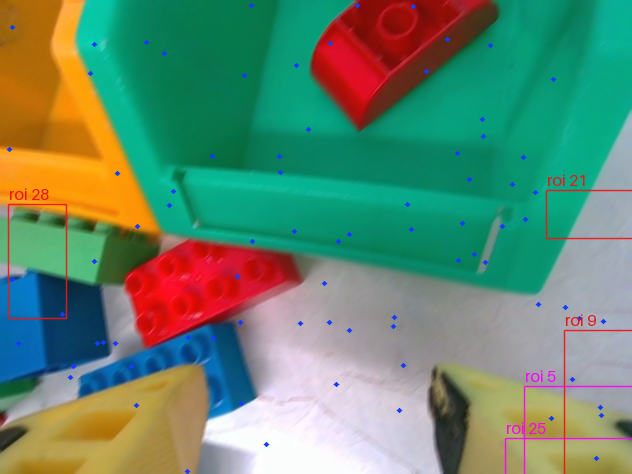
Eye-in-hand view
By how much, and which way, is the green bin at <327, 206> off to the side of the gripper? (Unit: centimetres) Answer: 0.3 cm right
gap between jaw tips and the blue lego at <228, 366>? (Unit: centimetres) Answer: 6.2 cm
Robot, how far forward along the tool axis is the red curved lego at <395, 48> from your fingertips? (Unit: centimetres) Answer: 8.0 cm
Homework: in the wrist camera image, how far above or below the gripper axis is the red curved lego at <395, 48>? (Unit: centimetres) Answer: 7.2 cm up
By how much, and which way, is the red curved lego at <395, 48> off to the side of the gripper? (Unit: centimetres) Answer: 2.7 cm right
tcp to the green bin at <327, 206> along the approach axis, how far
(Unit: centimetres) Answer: 3.5 cm
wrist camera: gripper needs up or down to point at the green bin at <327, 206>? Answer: up
